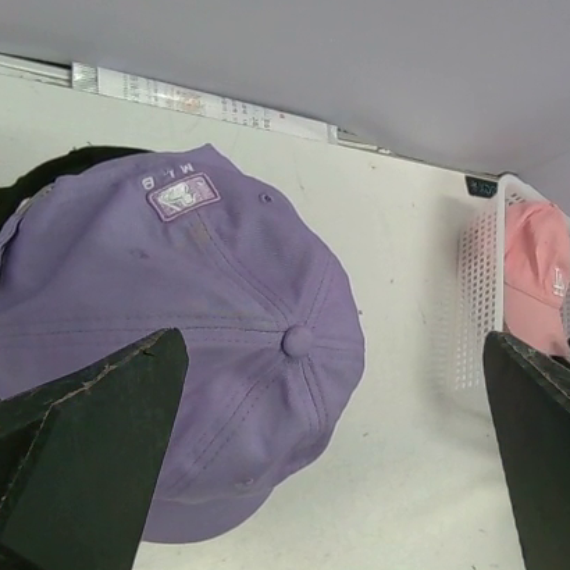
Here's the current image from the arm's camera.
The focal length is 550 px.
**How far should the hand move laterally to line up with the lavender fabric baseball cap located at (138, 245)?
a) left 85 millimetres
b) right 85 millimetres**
a) left 85 millimetres

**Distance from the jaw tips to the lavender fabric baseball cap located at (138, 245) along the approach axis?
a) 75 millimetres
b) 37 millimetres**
a) 75 millimetres

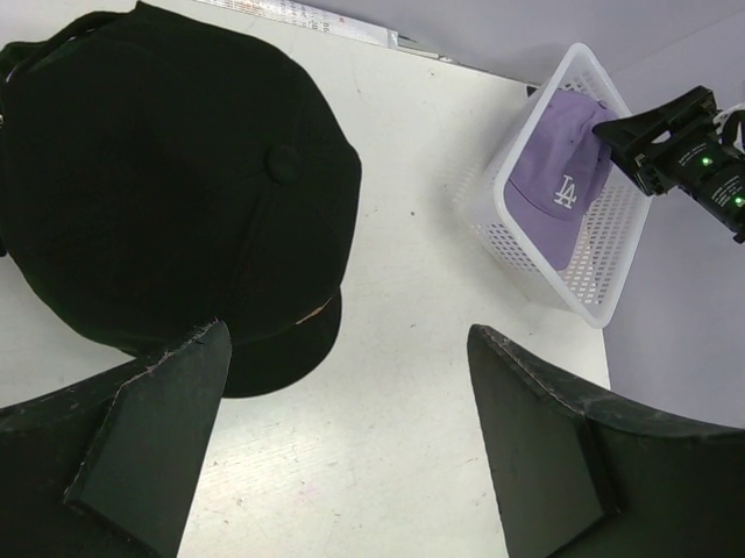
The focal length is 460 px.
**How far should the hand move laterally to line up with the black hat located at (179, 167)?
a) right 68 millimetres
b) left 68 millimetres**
b) left 68 millimetres

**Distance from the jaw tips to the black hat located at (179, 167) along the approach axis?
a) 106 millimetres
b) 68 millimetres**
b) 68 millimetres

